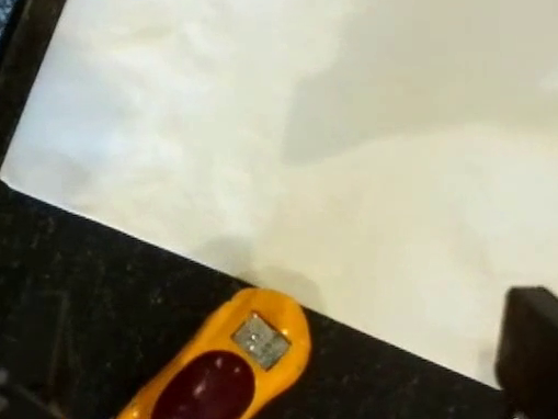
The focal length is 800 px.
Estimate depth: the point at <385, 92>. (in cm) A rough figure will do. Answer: Estimated at 24 cm.
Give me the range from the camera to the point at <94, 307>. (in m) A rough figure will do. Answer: That's 0.23 m.
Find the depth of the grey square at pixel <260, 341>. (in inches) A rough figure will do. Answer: 9 in or so.
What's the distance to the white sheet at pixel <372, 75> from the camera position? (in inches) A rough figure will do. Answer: Approximately 9 in.
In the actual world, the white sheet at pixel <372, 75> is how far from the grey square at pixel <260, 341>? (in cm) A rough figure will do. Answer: Roughly 8 cm.
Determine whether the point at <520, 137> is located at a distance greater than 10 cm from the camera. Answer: yep
